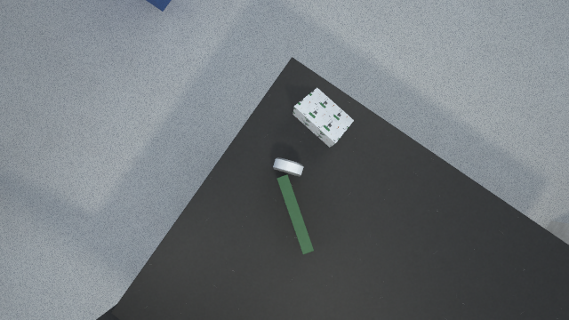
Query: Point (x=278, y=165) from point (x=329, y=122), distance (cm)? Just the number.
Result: 19.1
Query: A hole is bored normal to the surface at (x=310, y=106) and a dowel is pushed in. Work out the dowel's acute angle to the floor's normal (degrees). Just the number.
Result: 44
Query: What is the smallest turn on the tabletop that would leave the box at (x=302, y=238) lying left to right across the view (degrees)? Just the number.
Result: 71
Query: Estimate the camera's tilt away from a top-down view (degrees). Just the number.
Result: 4
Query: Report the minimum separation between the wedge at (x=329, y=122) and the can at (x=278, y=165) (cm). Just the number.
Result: 9.9
